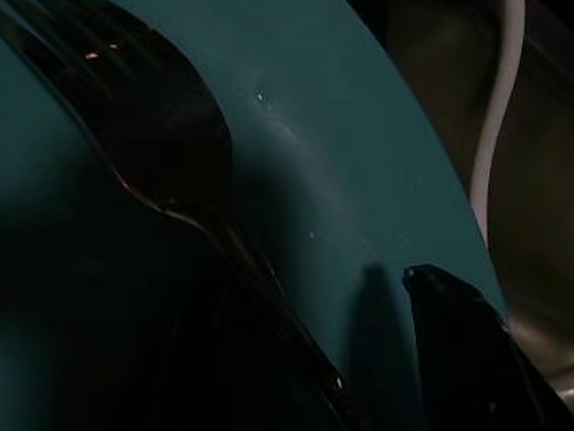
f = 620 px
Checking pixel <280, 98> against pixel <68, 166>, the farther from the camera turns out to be pixel <280, 98>.
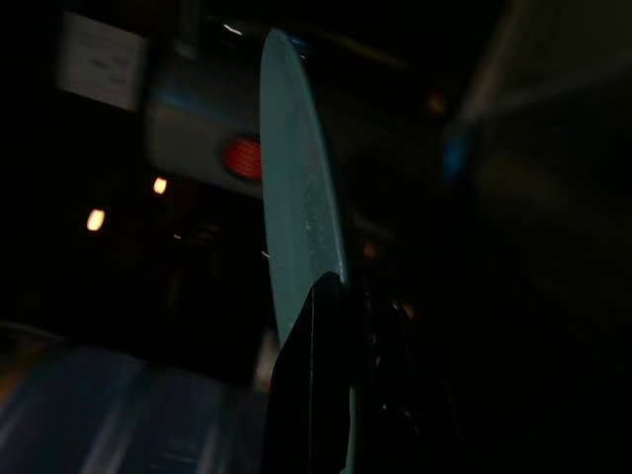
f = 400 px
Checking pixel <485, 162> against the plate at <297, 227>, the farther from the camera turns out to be pixel <485, 162>.
